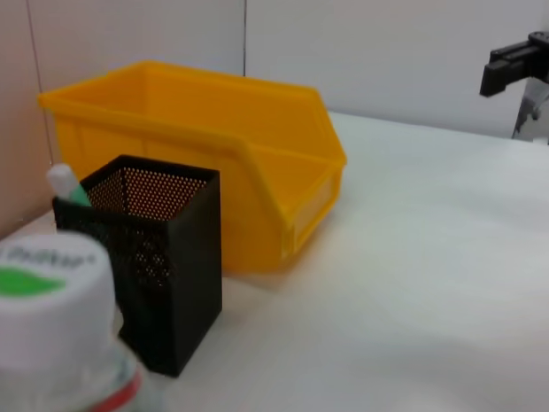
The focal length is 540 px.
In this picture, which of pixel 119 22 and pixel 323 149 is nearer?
pixel 323 149

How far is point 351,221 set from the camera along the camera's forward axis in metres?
0.517

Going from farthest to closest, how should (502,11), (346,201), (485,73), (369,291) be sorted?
(502,11), (346,201), (369,291), (485,73)

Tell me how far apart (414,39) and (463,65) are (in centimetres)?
7.4

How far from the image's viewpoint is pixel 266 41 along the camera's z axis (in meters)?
0.811

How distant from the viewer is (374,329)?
382 millimetres

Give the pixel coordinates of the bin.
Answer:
[199, 163]

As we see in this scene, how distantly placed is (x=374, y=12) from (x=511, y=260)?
41.8 cm

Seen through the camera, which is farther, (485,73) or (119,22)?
(119,22)

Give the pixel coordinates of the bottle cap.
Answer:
(48,296)

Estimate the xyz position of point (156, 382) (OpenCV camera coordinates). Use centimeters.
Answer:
(-7.2, 10.7, 32.8)

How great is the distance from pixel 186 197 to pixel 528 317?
26.5 cm

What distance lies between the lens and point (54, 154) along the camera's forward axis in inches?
20.30

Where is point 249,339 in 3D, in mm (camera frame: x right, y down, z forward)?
(-17, 91, 365)

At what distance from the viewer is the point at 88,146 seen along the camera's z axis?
43.1cm

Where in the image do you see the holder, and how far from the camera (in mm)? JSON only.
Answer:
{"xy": [146, 260], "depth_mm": 295}

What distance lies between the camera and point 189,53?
694 mm

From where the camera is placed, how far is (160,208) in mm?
365

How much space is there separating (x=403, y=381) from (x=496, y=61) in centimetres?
20.3

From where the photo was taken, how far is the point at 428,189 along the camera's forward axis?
589mm
